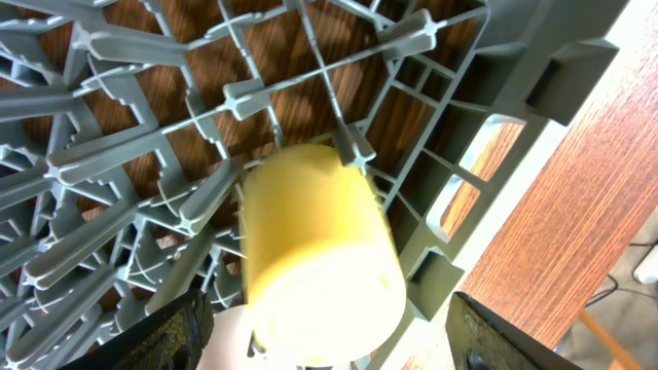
Input: As the gripper's camera sees it, which way, up or down, to aim at the rack at x=124, y=103?
A) down
B) up
Output: B)
Input: What is the projected distance from the fingertips to the rack at x=124, y=103 along the approach direction?
A) 44.1 inches
B) 21.0 inches
C) 10.0 inches
D) 4.7 inches
Output: D)
Input: how much do we shift the wrist sideways to center the fingers on the rack at x=124, y=103
A) right: 4.6 inches
B) left: 4.6 inches
Output: B)
